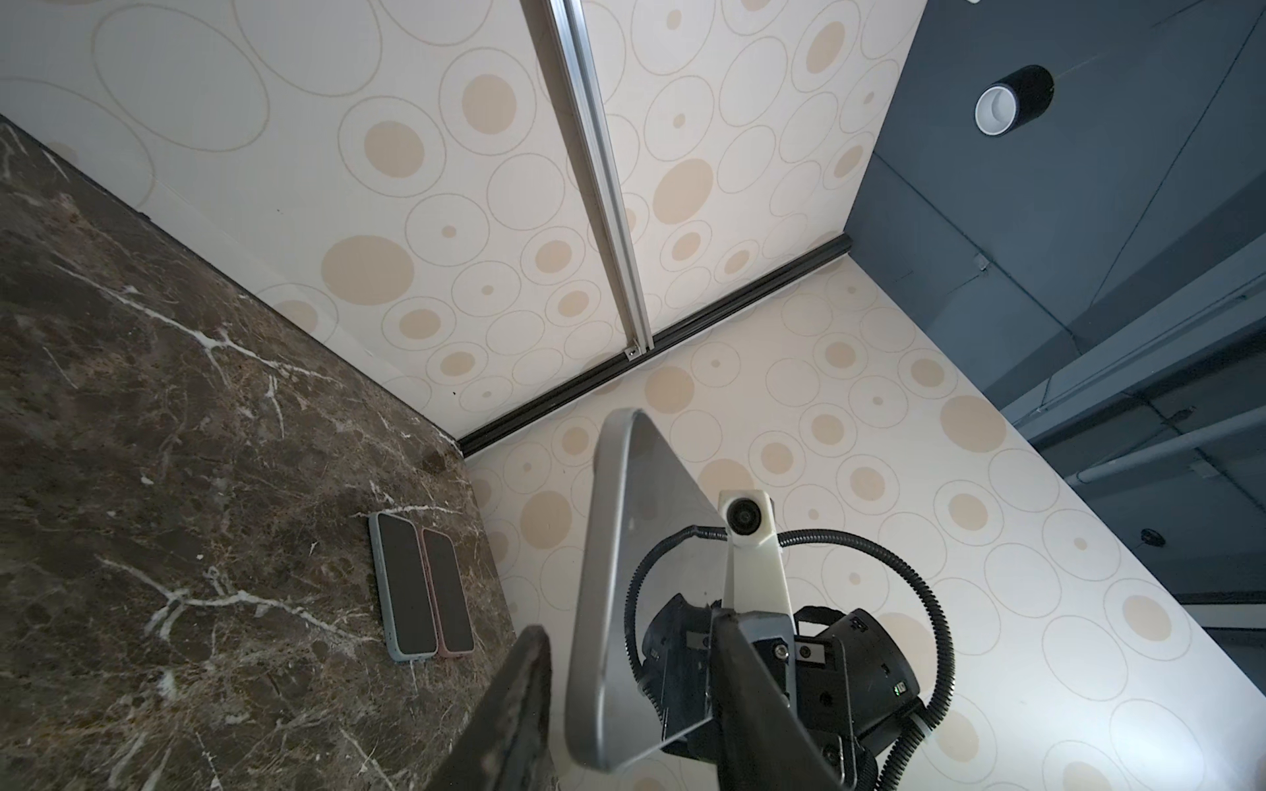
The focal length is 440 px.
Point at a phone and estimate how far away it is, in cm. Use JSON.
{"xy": [393, 534], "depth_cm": 50.4}
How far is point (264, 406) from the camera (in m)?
0.419
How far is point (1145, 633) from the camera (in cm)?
65.0
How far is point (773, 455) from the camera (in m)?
0.830
